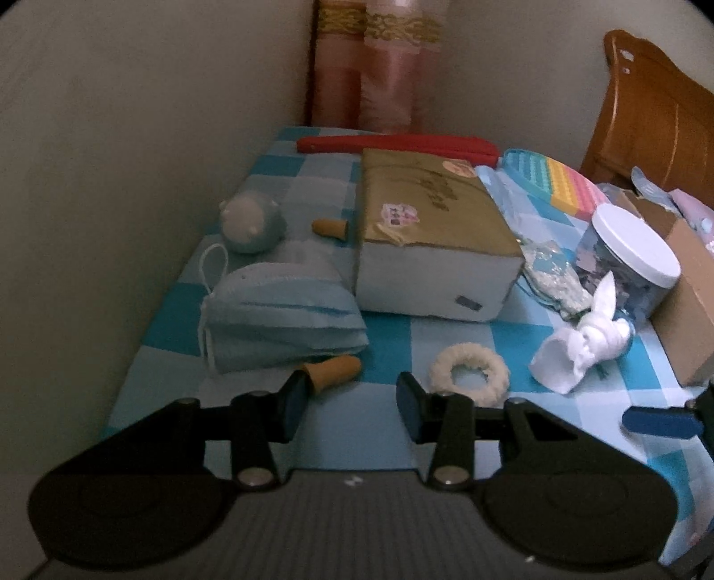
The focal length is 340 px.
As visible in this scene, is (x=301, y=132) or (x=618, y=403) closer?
(x=618, y=403)

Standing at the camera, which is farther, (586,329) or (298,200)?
(298,200)

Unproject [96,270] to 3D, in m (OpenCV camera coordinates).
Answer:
(-0.128, -0.014, 0.129)

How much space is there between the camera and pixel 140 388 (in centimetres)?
15.1

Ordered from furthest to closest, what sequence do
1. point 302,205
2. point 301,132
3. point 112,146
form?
point 301,132, point 302,205, point 112,146

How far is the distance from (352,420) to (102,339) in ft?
0.452

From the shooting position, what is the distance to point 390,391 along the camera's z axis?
16.8 cm

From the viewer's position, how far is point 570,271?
22.1 centimetres

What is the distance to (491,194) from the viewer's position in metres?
0.284

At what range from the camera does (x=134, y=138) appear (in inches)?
5.33

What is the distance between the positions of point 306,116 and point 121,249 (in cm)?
52.2

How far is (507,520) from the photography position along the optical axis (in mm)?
42

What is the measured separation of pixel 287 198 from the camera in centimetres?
29.4

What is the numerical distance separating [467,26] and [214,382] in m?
1.161

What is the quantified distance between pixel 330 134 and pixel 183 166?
10.97 inches

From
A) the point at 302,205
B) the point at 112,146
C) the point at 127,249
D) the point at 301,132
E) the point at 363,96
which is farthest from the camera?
the point at 363,96

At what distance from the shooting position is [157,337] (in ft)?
0.578

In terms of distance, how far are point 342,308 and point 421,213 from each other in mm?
69

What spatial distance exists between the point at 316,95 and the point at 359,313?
20.47 inches

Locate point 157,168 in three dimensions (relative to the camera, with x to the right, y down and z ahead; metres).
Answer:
(-0.120, -0.080, 0.167)

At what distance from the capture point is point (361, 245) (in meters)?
0.168

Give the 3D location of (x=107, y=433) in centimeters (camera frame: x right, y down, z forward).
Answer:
(-13.0, 7.1, 12.9)

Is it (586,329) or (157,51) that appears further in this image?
(586,329)
